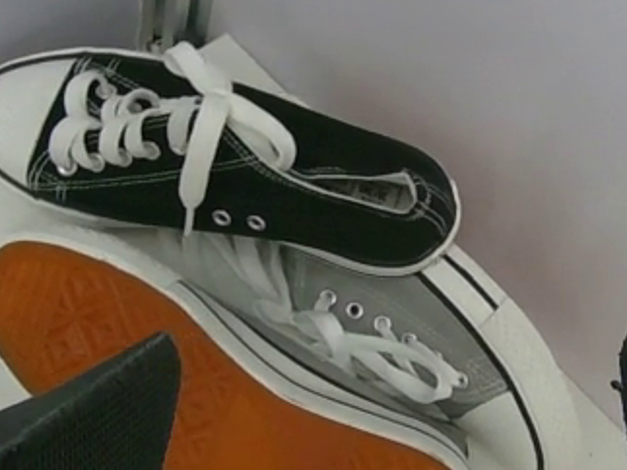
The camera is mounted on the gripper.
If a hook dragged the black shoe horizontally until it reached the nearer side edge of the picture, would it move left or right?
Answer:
left
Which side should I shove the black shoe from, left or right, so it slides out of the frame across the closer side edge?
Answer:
right
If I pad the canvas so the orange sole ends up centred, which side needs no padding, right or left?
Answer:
right
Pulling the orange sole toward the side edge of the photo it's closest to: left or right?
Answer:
left
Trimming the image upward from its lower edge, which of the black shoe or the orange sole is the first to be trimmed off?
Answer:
the orange sole
